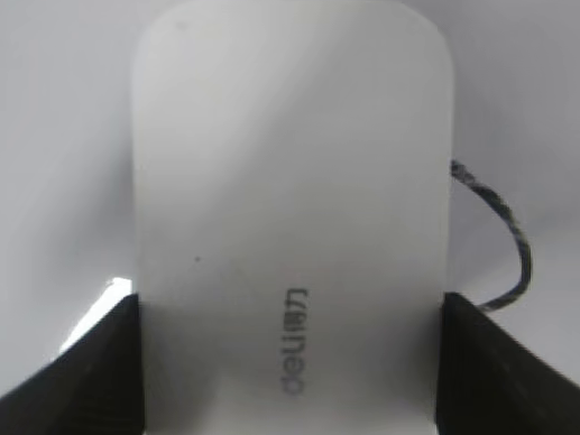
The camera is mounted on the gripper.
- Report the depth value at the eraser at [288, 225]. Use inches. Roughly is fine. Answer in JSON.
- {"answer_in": 4}
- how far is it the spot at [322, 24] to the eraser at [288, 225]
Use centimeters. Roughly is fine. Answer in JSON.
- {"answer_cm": 4}
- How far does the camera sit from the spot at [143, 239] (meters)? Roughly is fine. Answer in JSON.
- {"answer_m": 0.10}
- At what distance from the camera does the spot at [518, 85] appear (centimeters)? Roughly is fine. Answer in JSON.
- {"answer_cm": 15}
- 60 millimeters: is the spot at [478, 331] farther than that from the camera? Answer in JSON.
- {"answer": true}
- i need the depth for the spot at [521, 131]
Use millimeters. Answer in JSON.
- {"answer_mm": 153}
